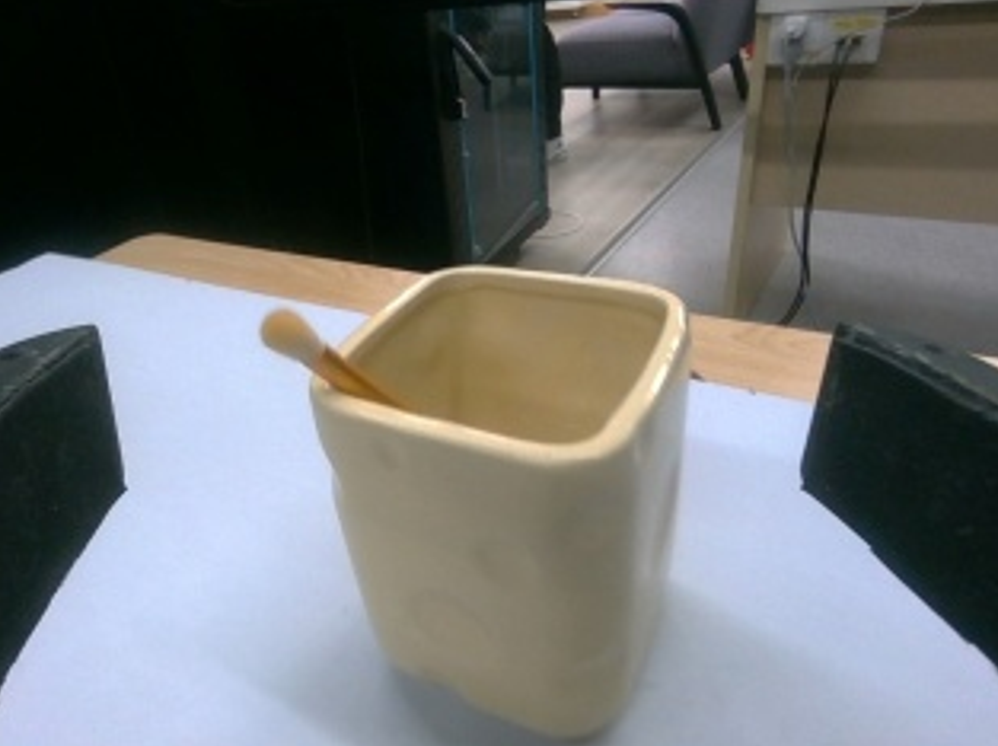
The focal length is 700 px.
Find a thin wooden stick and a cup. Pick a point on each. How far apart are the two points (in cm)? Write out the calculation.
Thin wooden stick: at (314, 355), depth ~ 16.6 cm
Cup: at (518, 495), depth ~ 15.1 cm
Difference across the image ~ 5.6 cm
Depth difference = 16.6 - 15.1 = 1.5 cm
Straight-line distance = sqrt(difference across the image**2 + depth difference**2) = sqrt(5.6**2 + 1.5**2) = 5.8 cm
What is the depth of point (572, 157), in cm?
301.0
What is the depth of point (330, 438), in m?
0.175
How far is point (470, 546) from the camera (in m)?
0.167
